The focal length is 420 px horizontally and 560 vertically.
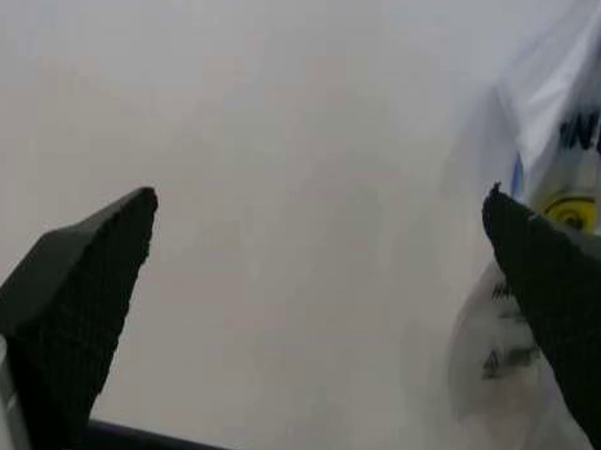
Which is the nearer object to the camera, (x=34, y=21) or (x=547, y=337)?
(x=547, y=337)

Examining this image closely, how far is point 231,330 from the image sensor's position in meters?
0.568

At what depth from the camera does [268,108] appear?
49.3 centimetres

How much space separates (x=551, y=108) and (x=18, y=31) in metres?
0.598

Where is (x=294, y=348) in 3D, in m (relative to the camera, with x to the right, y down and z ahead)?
(-0.008, 0.124, 0.566)

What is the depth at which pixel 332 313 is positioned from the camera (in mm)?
549

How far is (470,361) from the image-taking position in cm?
47.5

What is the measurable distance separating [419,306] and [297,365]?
171mm

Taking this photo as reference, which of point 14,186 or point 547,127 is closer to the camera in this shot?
point 547,127

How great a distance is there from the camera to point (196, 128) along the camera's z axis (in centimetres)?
50.7

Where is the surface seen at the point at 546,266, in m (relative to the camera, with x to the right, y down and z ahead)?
(0.058, 0.007, 0.102)

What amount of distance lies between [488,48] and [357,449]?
16.50 inches

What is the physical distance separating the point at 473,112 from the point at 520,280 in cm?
40.2

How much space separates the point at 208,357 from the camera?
58.2cm

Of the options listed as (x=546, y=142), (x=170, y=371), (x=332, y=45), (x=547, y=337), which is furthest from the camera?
(x=170, y=371)

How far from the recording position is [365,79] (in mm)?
476

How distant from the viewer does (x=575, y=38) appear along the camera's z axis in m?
0.403

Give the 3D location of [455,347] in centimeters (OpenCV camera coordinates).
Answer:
(16.7, 9.8, 46.3)

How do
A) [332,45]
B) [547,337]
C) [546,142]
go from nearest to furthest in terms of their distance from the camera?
[547,337] → [546,142] → [332,45]

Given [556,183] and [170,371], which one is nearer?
[556,183]

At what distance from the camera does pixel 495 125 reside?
18.75 inches

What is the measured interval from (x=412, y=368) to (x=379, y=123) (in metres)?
0.243

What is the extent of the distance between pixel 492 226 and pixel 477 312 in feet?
1.220
